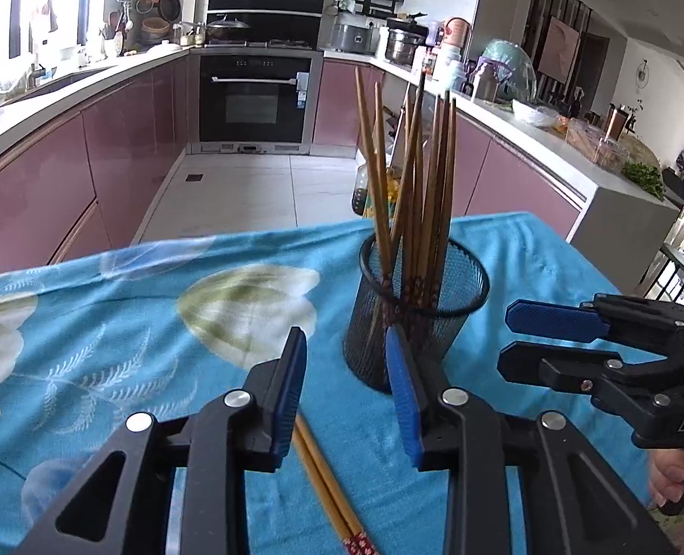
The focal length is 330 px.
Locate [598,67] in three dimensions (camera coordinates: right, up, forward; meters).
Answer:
(3.282, 2.581, 2.610)

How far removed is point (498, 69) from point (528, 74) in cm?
30.0

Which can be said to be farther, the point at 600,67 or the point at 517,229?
the point at 600,67

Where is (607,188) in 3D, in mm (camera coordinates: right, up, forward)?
(574, 178, 530)

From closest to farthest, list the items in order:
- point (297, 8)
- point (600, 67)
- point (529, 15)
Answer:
point (297, 8) < point (529, 15) < point (600, 67)

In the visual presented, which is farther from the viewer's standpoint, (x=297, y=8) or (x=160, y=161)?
(x=297, y=8)

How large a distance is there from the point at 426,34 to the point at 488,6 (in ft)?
1.497

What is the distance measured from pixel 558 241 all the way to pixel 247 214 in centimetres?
150.1

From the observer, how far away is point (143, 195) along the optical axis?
1359mm

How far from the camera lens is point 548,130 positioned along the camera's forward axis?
882 millimetres

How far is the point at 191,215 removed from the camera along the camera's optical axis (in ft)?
5.218

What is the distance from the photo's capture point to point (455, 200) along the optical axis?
1.130 m

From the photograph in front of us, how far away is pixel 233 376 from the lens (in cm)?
23.3

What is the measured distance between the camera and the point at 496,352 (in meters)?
0.284

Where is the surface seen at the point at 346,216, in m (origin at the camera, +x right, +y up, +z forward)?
(0.022, 0.329, 1.789)

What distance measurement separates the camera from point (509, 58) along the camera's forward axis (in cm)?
117.0

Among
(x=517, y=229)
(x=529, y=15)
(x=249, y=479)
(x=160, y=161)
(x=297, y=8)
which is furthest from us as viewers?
(x=529, y=15)

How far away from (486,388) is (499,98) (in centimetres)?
156.0

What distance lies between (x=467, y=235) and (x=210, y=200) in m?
1.620

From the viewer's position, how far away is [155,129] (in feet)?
4.534

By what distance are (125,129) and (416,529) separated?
4.738 feet

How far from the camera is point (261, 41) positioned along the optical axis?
76.32 inches

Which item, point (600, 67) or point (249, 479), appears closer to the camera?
point (249, 479)
